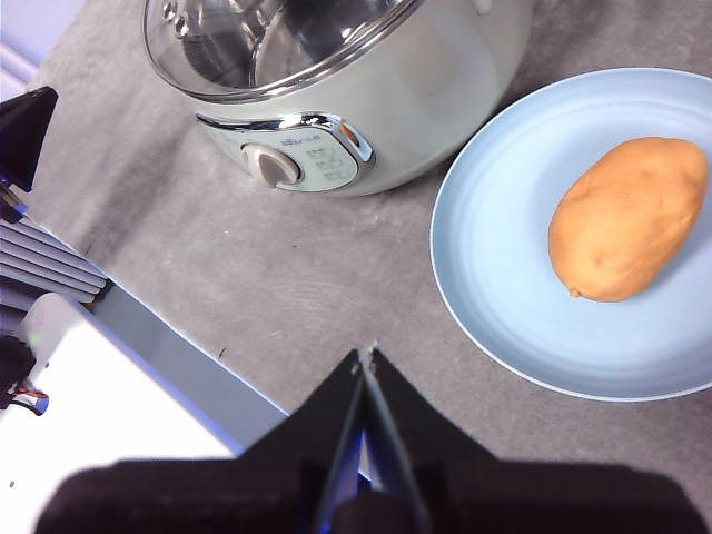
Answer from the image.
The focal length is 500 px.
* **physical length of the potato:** 9.4 cm
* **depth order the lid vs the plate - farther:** the lid
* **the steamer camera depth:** 27.9 cm
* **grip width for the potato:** 6.0 cm
